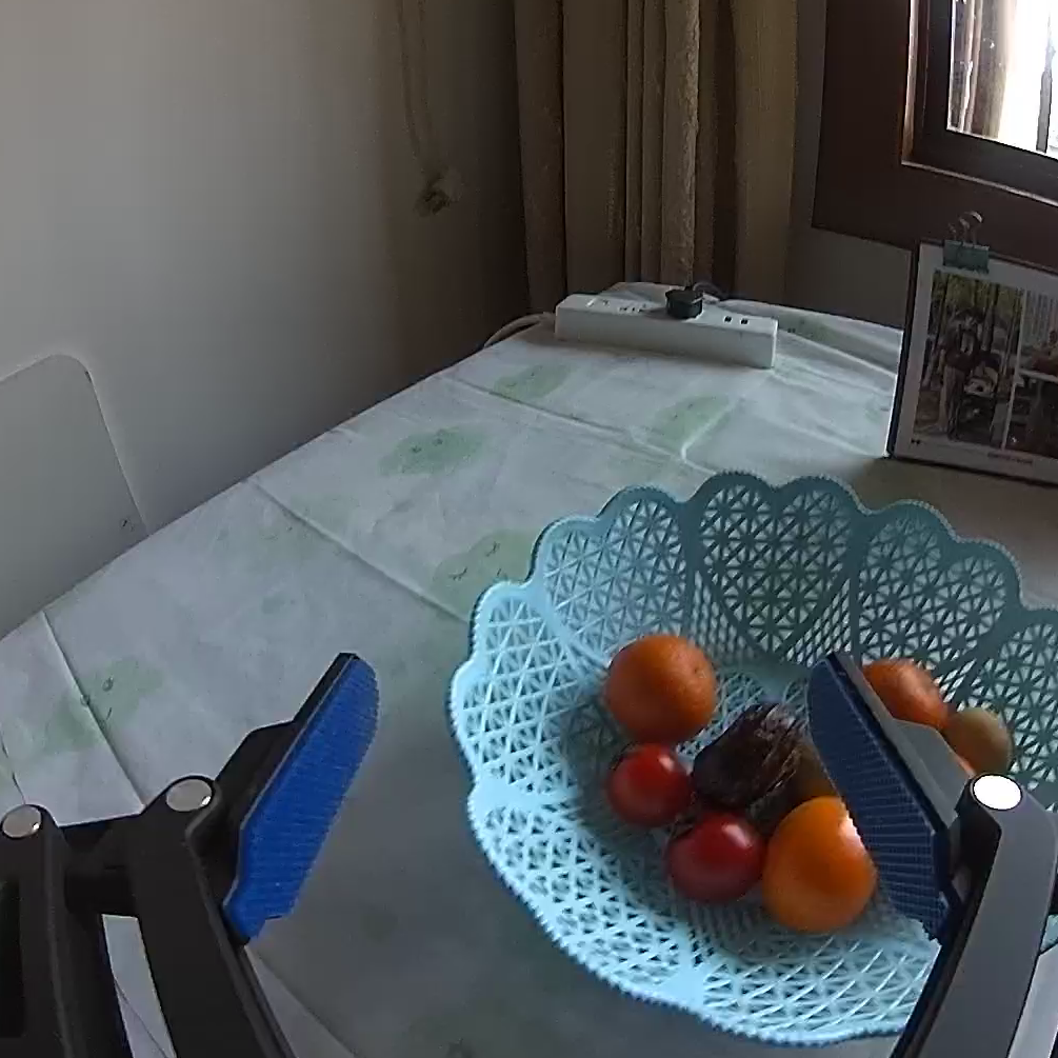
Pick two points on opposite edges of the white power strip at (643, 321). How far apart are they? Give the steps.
Actual span ≈ 18.4 cm
Edges: (556, 310), (775, 340)
Span in the image = √((775 − 556)² + (340 − 310)²) = 221 px
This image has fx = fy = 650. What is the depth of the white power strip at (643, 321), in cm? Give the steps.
Distance = focal length × actual span ÷ span in the image = 650 × 18.4 ÷ 221 = 54.1 cm
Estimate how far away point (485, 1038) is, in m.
0.130
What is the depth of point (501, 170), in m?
0.803
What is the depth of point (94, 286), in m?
0.445
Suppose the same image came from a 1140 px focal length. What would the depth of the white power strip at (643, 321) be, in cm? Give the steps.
Distance = focal length × actual span ÷ span in the image = 1140 × 18.4 ÷ 221 = 94.9 cm
